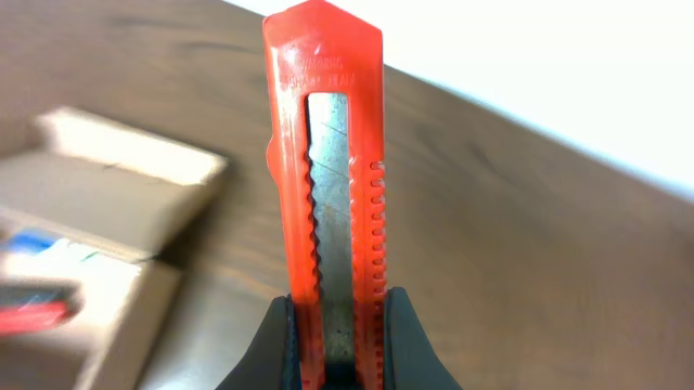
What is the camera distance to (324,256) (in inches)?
3.01

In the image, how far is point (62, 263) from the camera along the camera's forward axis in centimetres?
35.6

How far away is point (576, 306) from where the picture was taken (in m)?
0.43

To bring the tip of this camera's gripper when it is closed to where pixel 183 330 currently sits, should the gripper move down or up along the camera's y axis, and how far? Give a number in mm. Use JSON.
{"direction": "down", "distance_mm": 105}

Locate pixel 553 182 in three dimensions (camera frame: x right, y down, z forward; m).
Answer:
(0.286, -0.015, 0.477)

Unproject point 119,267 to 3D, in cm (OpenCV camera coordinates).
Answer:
(-23.3, 7.7, 36.4)

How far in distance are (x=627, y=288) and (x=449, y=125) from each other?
1.011ft

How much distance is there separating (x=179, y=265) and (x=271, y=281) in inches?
3.89

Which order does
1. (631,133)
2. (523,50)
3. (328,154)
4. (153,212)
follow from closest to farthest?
(328,154), (153,212), (523,50), (631,133)

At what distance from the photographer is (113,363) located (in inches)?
11.14

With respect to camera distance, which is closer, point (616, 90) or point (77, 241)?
point (77, 241)

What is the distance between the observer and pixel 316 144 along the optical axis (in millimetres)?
70

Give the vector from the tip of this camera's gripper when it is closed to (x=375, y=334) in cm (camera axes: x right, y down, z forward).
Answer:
(0.7, -0.3, -1.6)

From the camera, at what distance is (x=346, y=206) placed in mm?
74

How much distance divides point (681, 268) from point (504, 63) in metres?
0.37

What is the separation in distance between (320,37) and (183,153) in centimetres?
37.8

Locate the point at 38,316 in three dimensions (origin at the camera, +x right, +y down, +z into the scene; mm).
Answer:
(-294, 119, 336)

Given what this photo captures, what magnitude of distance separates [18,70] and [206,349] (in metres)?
0.40

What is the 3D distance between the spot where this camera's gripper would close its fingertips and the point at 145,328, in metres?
0.30

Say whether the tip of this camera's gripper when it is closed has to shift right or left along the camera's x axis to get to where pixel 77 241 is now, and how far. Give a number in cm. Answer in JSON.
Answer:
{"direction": "left", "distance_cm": 20.8}

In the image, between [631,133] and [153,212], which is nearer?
[153,212]

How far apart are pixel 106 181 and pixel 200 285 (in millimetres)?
149

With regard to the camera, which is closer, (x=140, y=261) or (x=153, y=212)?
(x=140, y=261)

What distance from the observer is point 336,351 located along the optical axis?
6.3 cm

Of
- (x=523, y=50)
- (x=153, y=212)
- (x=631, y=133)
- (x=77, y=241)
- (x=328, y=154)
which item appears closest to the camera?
(x=328, y=154)

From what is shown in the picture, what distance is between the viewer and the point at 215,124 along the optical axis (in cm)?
43.0

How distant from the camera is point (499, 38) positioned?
1.293 ft
